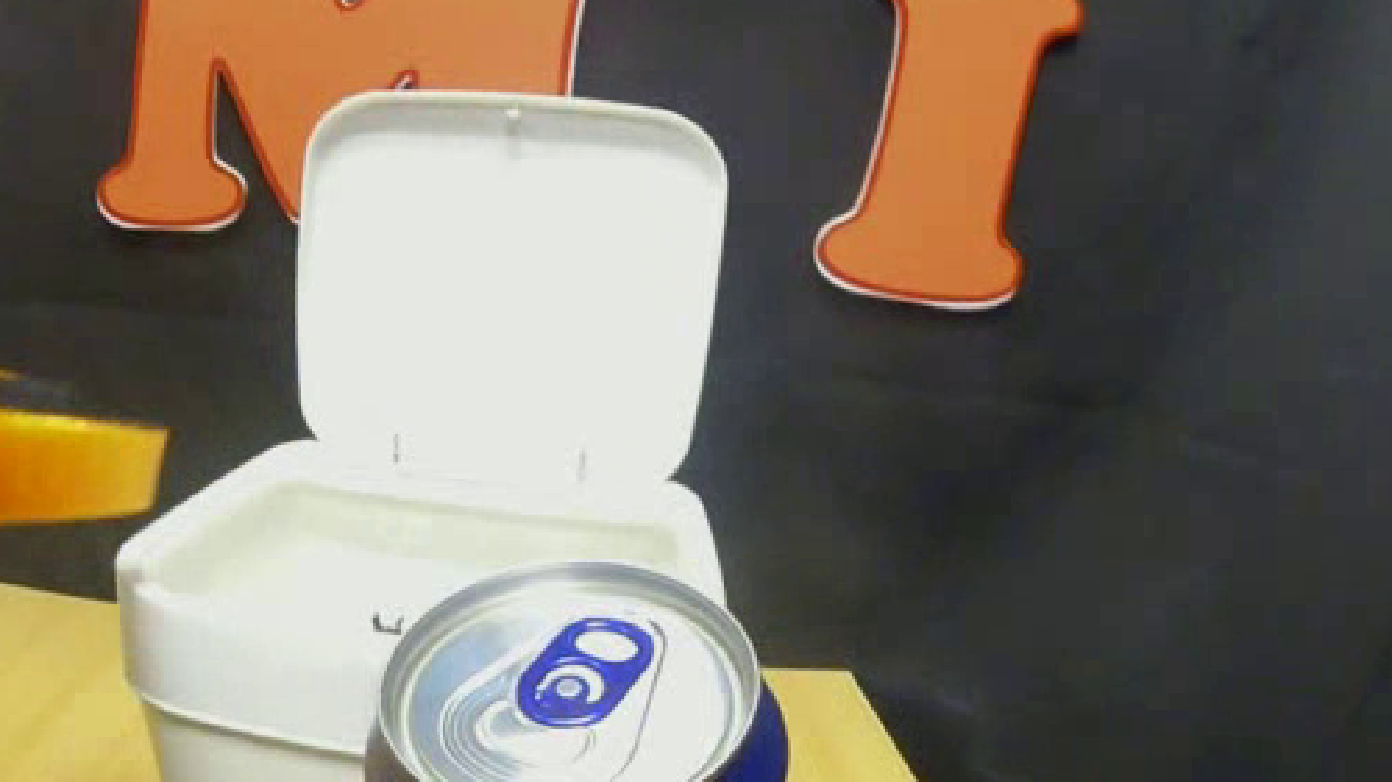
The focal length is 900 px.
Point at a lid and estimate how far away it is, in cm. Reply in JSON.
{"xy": [510, 249], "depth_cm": 35.7}
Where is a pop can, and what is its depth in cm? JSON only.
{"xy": [583, 730], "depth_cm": 10.9}
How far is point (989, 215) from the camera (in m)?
0.512
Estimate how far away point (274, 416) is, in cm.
59.9
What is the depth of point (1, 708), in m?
0.524
